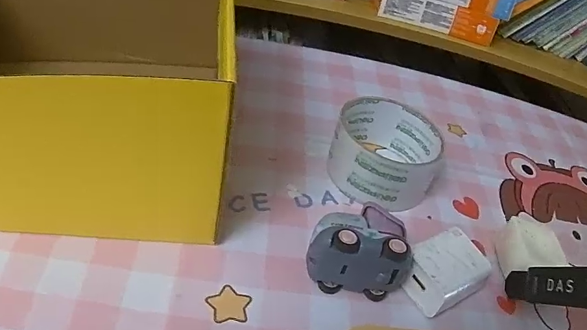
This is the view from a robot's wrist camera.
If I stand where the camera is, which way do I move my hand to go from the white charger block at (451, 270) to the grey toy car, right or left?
Left.

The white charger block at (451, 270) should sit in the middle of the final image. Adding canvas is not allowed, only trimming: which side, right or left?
Left.

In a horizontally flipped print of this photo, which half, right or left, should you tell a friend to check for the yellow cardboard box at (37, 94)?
Right.

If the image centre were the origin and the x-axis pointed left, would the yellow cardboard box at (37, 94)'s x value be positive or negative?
Positive.

